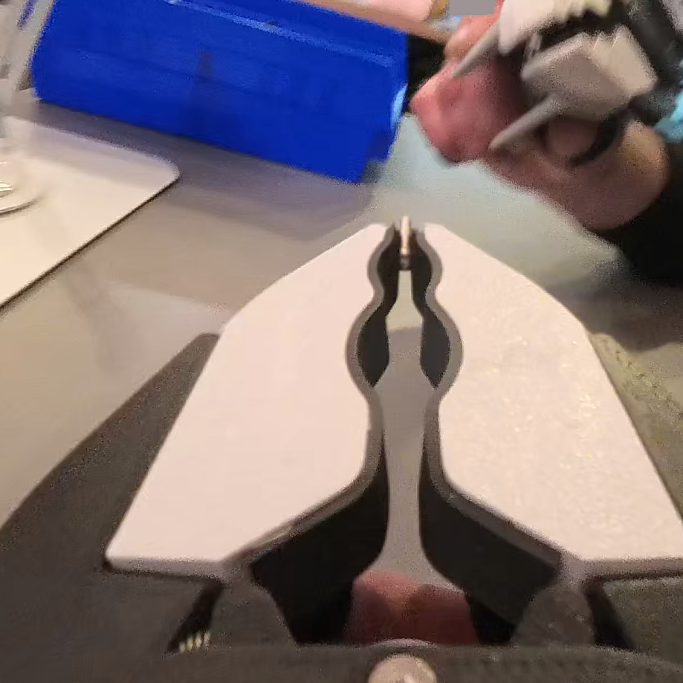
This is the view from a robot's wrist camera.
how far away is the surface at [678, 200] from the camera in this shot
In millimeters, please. 377 millimeters
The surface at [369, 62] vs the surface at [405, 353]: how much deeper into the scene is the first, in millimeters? 108 millimeters
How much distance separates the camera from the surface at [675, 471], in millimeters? 70 millimeters
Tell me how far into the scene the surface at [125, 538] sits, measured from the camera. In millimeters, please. 70 millimeters
